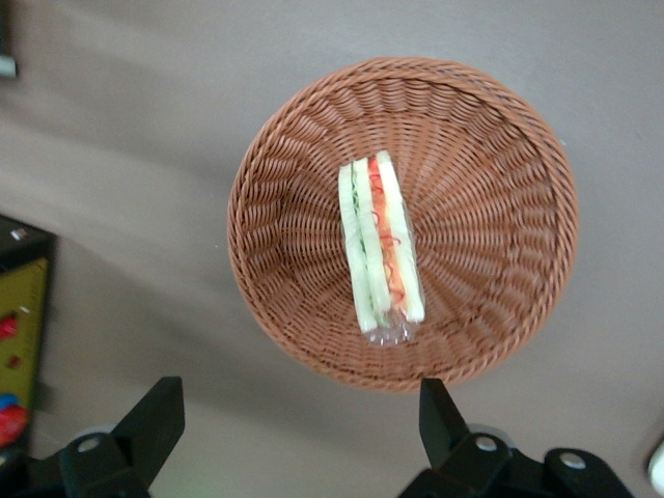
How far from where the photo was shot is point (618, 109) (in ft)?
1.13

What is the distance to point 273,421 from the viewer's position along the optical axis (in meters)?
0.48

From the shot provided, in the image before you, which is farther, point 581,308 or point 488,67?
point 581,308

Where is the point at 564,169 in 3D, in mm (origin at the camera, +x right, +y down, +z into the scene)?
(177, -65, 308)

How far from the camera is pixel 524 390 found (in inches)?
17.11

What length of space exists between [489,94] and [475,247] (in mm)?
138

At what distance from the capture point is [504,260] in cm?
37.6

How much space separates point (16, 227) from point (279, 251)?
276 mm

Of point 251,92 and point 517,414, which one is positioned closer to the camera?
point 251,92

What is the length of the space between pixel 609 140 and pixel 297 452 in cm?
46.9

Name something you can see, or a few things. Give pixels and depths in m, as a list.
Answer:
- basket (280, 208): 0.387 m
- sandwich (380, 247): 0.300 m

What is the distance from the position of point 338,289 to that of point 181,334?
193mm

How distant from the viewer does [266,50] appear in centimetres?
35.7

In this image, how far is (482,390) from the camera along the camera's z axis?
43.9cm

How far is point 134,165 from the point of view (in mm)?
401

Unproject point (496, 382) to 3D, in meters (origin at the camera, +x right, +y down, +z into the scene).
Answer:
(0.175, 0.139, 0.435)

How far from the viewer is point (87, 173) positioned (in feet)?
1.34

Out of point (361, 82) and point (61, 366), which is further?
point (61, 366)
